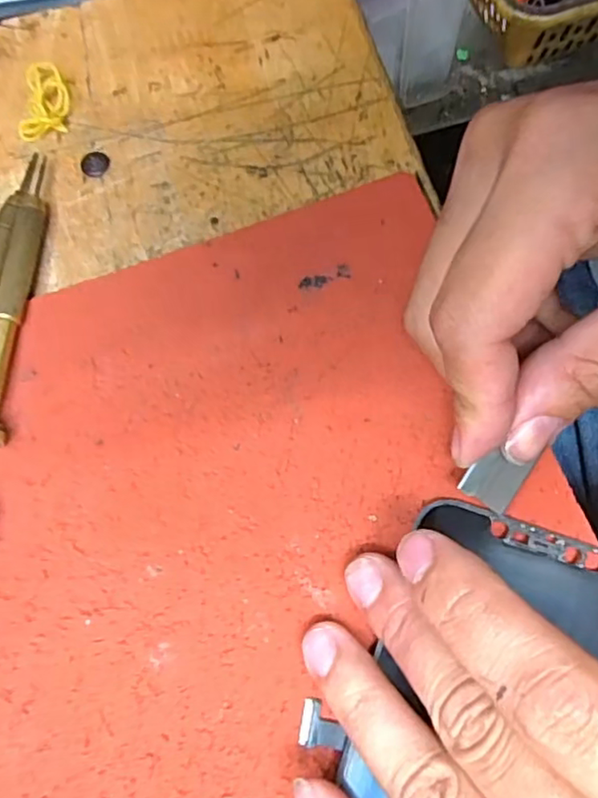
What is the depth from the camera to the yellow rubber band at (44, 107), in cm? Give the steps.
Edge pixels: (45, 63), (34, 142)
Actual size across the line of sight ≈ 3.1 cm
Apparent size = √((45 - 34)² + (142 - 63)²) = 80 px
Focal length ≈ 610 px
Depth = focal length · actual size / apparent size = 610 · 3.1 / 80 = 23.6 cm
